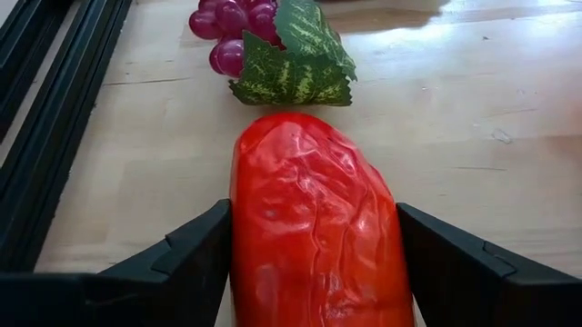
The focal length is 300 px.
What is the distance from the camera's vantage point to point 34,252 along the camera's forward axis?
14.0 centimetres

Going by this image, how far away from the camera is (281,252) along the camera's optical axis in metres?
0.08

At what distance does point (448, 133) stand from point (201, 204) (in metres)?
0.13

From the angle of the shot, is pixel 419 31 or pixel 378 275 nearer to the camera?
pixel 378 275

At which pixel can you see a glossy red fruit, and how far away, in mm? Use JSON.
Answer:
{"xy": [313, 226], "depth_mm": 82}

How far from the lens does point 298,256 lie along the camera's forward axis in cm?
7.8

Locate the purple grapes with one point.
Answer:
(238, 33)

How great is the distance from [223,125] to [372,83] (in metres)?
0.09

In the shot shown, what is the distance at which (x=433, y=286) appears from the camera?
7.9 centimetres

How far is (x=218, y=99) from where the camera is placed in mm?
174

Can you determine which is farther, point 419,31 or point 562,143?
point 419,31

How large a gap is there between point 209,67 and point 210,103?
0.03m

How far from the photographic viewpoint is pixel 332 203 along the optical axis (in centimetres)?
8.7

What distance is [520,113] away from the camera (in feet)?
0.51

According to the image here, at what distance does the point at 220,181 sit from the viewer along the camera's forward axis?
0.498ft

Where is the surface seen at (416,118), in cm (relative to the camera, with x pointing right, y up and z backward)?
(6.7, 2.6, -15.9)

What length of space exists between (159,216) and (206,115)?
6.2 cm

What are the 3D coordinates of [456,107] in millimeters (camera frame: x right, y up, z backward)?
(89, 32, -160)

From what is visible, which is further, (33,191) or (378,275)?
(33,191)
